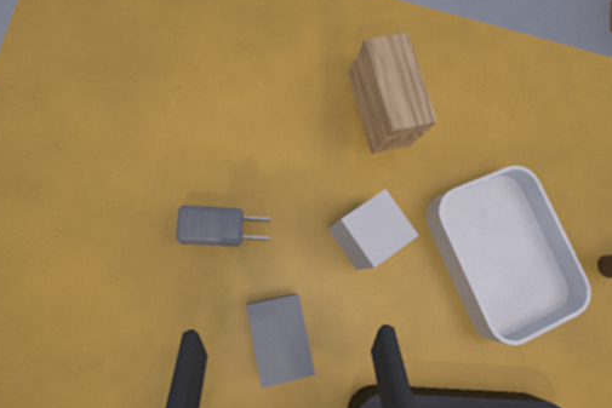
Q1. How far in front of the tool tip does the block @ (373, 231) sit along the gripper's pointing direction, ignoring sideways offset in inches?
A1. Moving straight along its axis, the tool tip reaches the level of the block @ (373, 231) after 3.1 in.

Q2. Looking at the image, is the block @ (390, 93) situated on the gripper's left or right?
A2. To grasp the block @ (390, 93), the jaws have to slide right.

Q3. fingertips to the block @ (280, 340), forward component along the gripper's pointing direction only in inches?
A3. The remaining forward travel before the fingers are even with the block @ (280, 340) is 1.3 in.

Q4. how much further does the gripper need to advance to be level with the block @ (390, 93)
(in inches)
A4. The forward offset of the block @ (390, 93) from the gripper's fingertips along the gripper's axis is 5.8 in.

